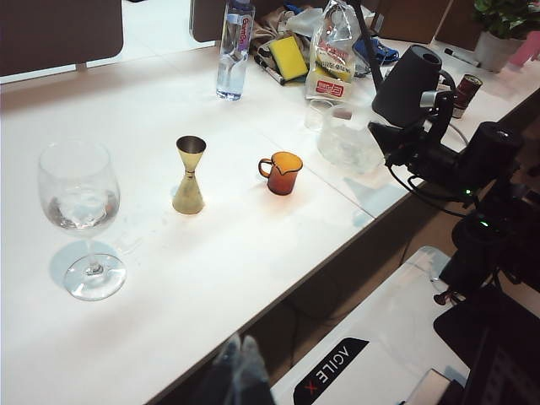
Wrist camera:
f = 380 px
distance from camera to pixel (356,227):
27.1 in
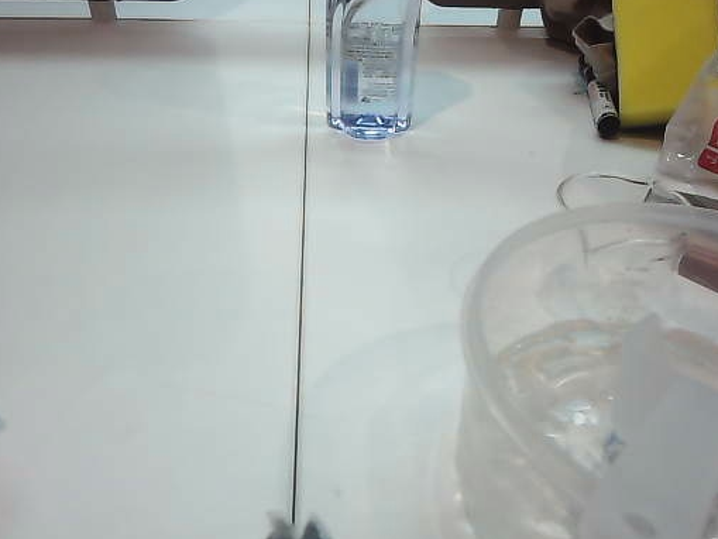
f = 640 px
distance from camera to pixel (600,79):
19.9 in
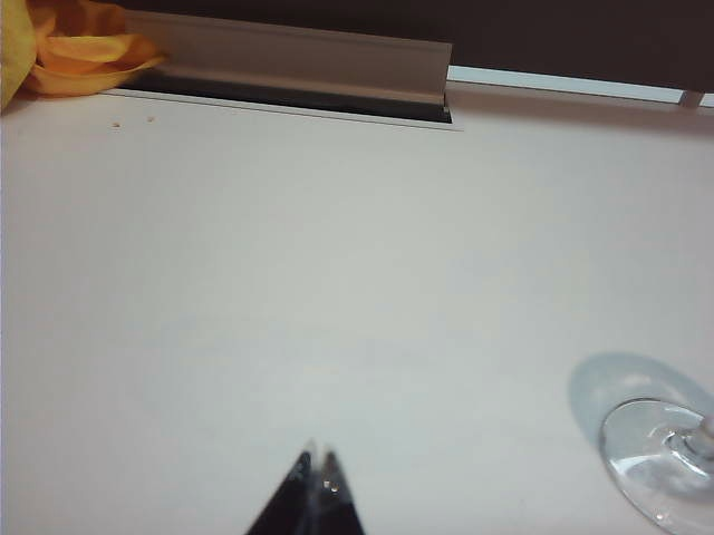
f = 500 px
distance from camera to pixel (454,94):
23.4 in
